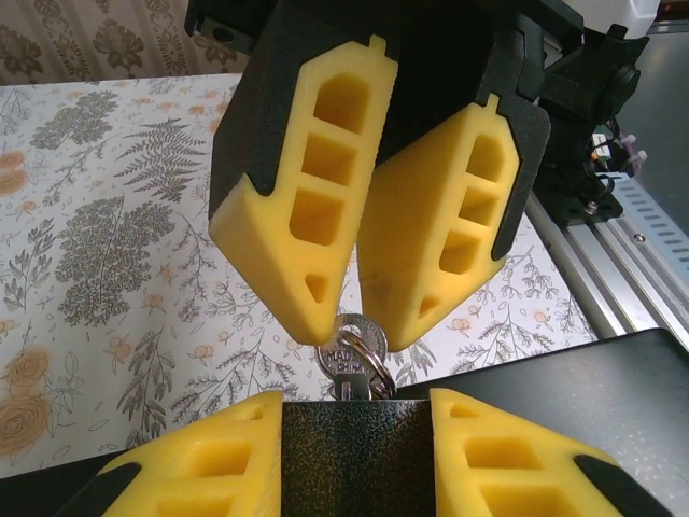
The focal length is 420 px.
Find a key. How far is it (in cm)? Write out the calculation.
Pixel: (349, 357)
Edges: (318, 365), (387, 351)
Span in pixels = sqrt((387 - 318)**2 + (365 - 351)**2) = 70 px
Physical span ~ 1.6 cm
Depth = focal length * physical span / span in pixels = 420 * 1.6 / 70 = 9.6 cm
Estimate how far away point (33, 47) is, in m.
0.590
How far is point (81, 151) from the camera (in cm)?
47.7
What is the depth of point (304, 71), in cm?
7.9
